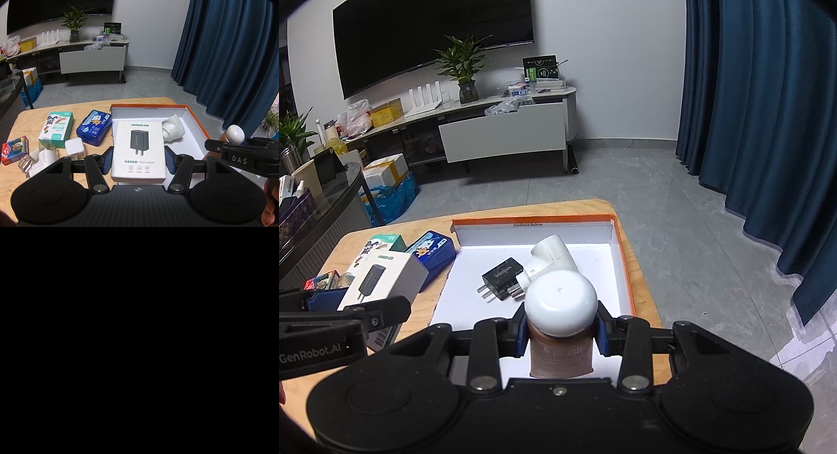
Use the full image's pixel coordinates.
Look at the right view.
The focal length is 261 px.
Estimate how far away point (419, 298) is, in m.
0.315
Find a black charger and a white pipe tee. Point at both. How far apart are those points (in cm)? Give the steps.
Black charger: at (502, 280), depth ≈ 30.5 cm
White pipe tee: at (552, 256), depth ≈ 28.4 cm
Difference across the image ≈ 6.7 cm
Depth difference = 30.5 - 28.4 = 2.1 cm
Total distance = √(difference across the image² + depth difference²) = √(6.7² + 2.1²) = 7.0 cm
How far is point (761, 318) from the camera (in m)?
0.644
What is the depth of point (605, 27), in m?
1.118
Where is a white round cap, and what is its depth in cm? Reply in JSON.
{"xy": [560, 304], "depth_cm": 10.0}
